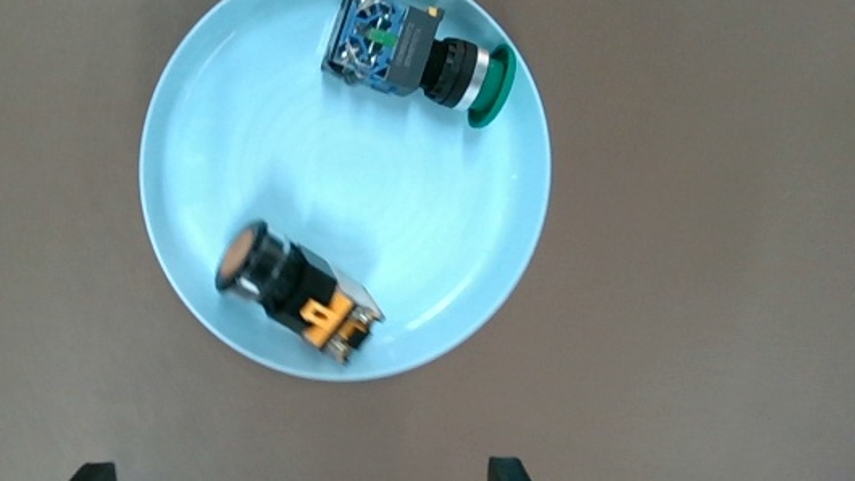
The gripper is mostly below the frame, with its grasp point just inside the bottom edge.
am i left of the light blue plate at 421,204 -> yes
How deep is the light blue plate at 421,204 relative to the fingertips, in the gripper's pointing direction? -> approximately 14.2 centimeters
